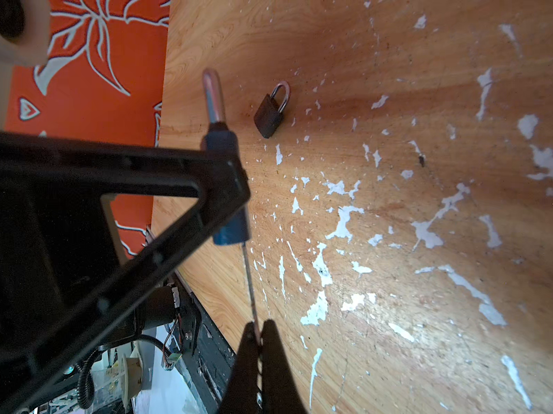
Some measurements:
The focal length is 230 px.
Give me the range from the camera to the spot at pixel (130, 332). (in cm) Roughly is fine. The depth is 35 centimeters.
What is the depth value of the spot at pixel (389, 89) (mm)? I'd say 157 millimeters.
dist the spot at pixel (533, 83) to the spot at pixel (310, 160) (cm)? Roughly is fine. Close to 13 centimeters.
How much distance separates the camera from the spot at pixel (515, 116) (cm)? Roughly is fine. Depth: 11 centimeters.
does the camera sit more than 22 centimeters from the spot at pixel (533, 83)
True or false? false
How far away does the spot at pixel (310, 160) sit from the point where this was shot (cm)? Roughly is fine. 20 centimeters from the camera.
